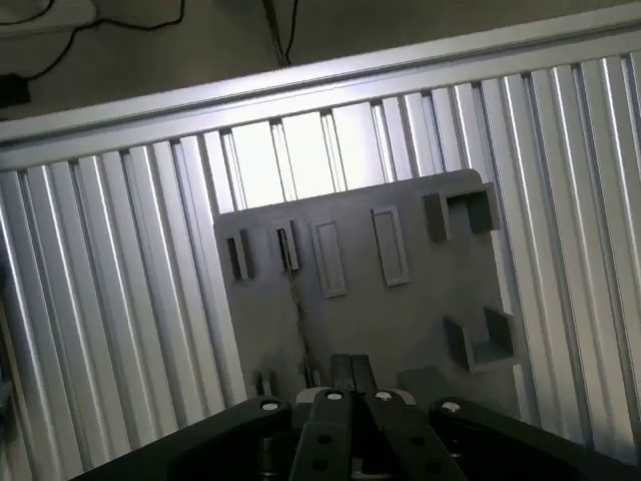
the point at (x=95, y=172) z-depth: 302 millimeters.
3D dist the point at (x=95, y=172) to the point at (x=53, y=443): 216 millimeters.
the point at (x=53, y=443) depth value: 308 millimeters.
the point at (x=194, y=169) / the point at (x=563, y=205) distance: 292 millimeters.
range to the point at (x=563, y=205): 311 millimeters.
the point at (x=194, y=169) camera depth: 305 millimeters.
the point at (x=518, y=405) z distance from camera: 306 millimeters.
